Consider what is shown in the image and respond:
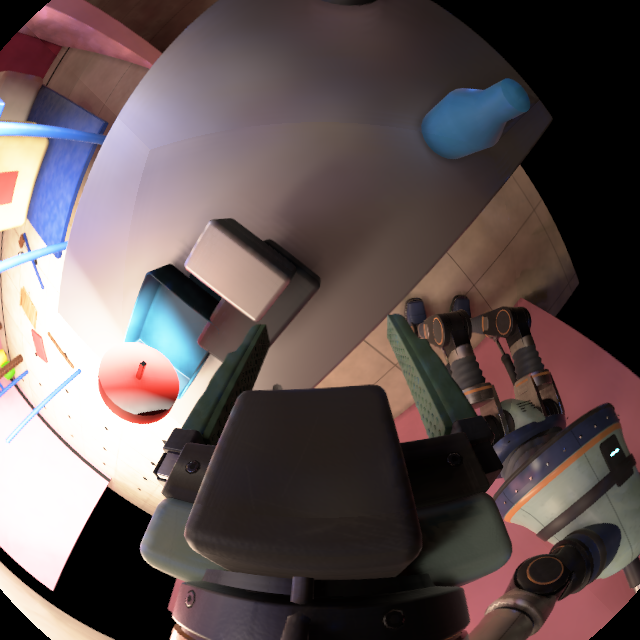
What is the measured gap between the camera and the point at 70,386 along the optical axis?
1.590 meters

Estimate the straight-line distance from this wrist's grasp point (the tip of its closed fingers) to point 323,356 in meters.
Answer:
0.234

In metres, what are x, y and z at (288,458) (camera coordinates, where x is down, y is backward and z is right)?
(0.021, -0.034, -0.005)

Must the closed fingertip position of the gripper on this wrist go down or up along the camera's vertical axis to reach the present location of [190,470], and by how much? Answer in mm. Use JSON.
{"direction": "down", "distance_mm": 33}

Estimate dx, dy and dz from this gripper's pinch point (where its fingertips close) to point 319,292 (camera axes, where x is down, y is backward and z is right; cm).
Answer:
(-4.6, -18.7, -0.6)

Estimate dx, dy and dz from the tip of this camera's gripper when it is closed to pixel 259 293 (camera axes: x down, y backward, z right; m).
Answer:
(-0.032, -0.065, -0.062)

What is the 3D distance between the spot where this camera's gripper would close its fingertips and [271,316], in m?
0.153

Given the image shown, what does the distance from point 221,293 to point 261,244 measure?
0.066 metres

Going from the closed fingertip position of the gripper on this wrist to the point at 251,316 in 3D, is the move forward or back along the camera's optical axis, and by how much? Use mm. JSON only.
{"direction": "forward", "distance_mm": 74}

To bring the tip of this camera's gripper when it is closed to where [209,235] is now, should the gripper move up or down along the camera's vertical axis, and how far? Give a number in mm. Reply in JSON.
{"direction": "up", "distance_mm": 86}

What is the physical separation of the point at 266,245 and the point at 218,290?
0.236 feet

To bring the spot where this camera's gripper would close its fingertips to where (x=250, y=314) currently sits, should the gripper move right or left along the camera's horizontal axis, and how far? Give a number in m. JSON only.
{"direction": "left", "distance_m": 0.073}

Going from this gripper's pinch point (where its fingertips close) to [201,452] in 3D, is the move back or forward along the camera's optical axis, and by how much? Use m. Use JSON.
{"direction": "back", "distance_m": 0.110}

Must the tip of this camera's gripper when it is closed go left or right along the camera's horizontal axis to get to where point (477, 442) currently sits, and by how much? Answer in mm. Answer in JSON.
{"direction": "right", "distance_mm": 44}

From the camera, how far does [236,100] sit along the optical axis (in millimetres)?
245

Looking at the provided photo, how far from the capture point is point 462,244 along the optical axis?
1.043m

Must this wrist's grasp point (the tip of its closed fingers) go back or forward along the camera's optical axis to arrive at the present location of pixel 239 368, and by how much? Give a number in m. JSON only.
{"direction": "back", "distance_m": 0.050}

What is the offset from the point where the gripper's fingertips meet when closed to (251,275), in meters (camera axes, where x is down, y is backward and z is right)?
(-0.048, -0.058, -0.069)

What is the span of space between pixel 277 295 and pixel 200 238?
0.309 ft

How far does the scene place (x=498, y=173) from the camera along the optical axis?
0.269 m
